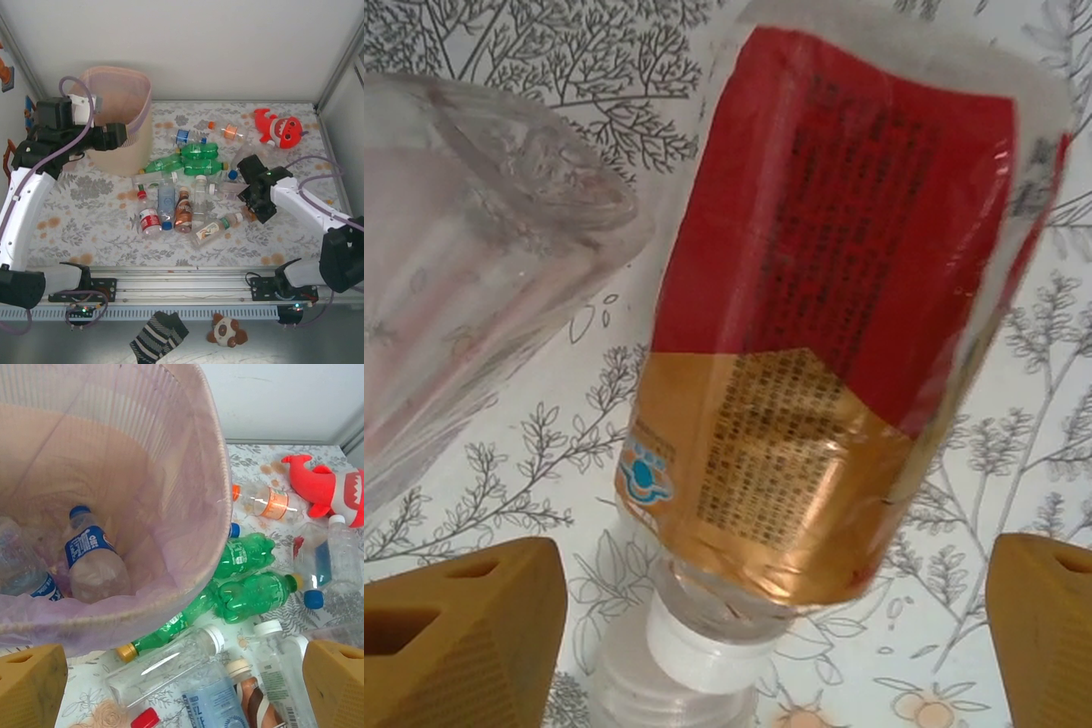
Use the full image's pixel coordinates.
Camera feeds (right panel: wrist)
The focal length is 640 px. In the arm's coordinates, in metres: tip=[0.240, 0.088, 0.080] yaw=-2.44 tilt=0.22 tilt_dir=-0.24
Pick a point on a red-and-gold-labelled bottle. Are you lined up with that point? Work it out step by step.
Red-and-gold-labelled bottle: pixel (821, 308)
Where the gripper would land: (787, 526)
Gap right in the picture: about 0.005 m
Gap up in the picture: about 0.037 m
Picture right, in the arm's axes = (cos(yaw), sin(yaw)) = (cos(-2.44), sin(-2.44)) = (-0.764, -0.645)
Picture up, in the arm's axes = (-sin(yaw), cos(yaw)) = (0.645, -0.764)
Move = gap right * picture right + gap up * picture up = 0.005 * (-0.764, -0.645) + 0.037 * (0.645, -0.764) = (0.020, -0.031) m
New position = tip + move = (0.240, 0.088) + (0.020, -0.031) = (0.260, 0.057) m
Length of the move = sqrt(0.020^2 + (-0.031)^2) = 0.037 m
Lined up (within 0.02 m)? 0.037 >= 0.02, so no
